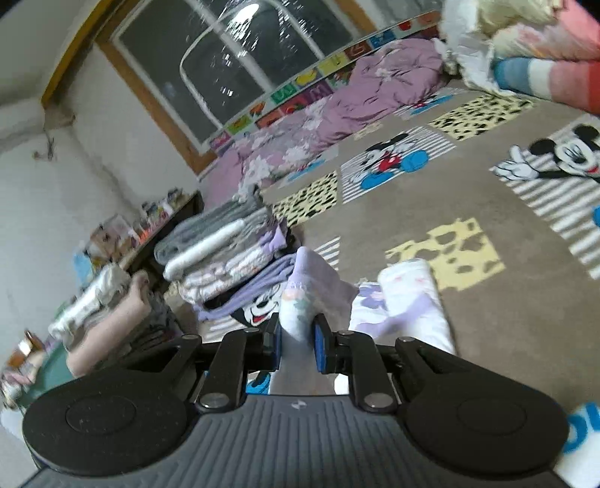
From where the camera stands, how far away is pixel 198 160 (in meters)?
1.834

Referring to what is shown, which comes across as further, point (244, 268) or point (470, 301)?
point (244, 268)

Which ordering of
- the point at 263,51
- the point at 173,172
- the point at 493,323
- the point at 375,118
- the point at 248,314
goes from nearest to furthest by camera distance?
the point at 493,323, the point at 248,314, the point at 375,118, the point at 263,51, the point at 173,172

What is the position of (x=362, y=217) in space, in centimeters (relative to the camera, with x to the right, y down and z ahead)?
(12.8, -7.1, 53.2)

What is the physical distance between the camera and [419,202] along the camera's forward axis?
1.465 feet

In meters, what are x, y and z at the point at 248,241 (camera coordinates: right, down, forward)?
(-0.092, -0.022, 0.523)

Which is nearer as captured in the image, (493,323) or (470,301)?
(493,323)

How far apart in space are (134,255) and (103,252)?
58.4 centimetres

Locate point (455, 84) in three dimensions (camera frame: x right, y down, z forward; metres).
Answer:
(0.687, -0.731, 0.900)

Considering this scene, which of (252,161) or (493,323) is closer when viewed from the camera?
(493,323)

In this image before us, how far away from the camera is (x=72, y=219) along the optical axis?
1545 millimetres

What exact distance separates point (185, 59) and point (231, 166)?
86.2cm

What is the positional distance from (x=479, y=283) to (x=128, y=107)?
2307 millimetres

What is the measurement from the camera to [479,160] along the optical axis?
41.8 centimetres

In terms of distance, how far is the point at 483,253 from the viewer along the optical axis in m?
0.277

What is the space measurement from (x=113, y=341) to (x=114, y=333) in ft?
0.062

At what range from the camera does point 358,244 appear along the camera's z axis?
46.7 centimetres

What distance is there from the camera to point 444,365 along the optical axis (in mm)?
68

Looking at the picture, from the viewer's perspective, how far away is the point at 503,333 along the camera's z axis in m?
0.194

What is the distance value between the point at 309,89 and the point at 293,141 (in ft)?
1.357

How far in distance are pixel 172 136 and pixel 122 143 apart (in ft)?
1.684

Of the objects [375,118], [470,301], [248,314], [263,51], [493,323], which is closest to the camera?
[493,323]

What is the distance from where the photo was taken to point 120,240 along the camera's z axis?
5.785 feet
